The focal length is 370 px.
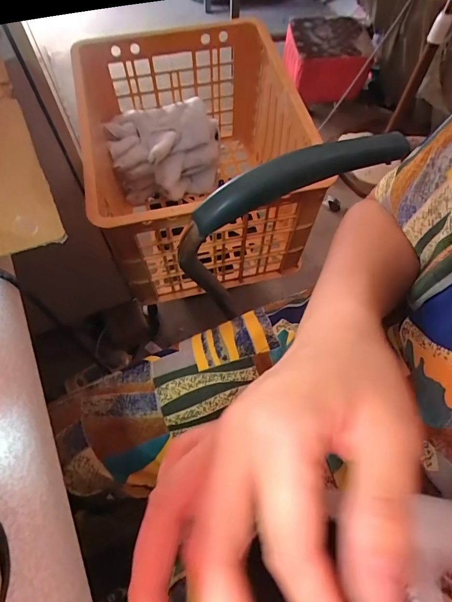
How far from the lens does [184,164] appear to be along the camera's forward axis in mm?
829

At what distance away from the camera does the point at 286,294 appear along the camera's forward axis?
41.48 inches

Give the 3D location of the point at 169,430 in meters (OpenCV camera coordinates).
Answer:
(-0.057, 0.131, 0.372)

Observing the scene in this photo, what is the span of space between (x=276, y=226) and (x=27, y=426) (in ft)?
1.68

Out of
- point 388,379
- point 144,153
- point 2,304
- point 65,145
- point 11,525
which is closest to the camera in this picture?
point 388,379

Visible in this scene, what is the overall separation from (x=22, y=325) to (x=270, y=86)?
2.175 ft

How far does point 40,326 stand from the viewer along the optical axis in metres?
0.88

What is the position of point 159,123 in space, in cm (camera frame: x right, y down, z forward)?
(-14.6, -38.7, 80.5)

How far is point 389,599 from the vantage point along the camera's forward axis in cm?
10.3

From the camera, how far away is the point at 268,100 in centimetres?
75.5

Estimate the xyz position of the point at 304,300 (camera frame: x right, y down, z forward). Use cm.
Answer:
(9.6, 0.0, 45.1)

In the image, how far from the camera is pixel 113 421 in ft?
1.20

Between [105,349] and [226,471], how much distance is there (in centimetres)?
86.0

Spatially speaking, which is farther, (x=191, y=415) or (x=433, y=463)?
(x=191, y=415)

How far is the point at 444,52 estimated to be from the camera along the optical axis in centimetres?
105.6

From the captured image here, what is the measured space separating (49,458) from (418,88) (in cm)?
135.4

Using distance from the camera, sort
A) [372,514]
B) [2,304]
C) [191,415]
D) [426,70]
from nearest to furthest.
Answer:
1. [372,514]
2. [2,304]
3. [191,415]
4. [426,70]

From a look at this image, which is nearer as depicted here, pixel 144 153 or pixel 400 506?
pixel 400 506

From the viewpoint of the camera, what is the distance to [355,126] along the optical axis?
124.7 cm

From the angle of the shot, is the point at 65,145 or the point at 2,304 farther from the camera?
the point at 65,145

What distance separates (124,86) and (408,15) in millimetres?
896

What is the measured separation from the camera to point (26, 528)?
190 mm

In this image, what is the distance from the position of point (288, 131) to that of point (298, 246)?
21.2 centimetres
